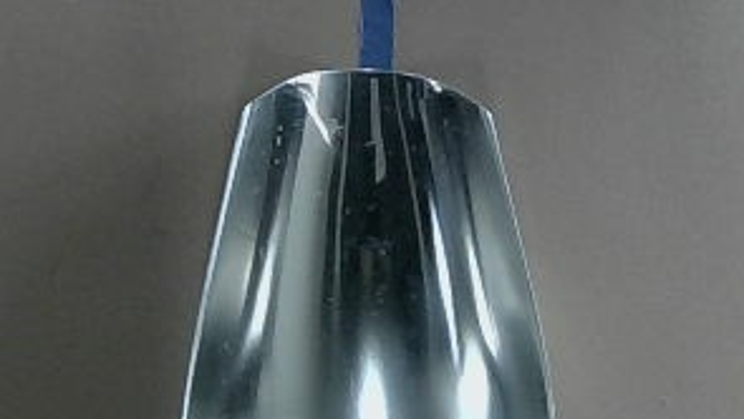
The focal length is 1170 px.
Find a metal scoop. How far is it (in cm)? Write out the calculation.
Location: (366, 397)
Edge pixels: (187, 395), (548, 395)
Size in pixels = 548 - 187 = 361 px
Real size ≈ 9.9 cm
Distance from the camera = focal length · real size / size in pixels = 1170 · 9.9 / 361 = 32.1 cm
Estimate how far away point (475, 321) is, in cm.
32.4
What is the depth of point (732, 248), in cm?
35.0
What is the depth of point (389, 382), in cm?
31.6
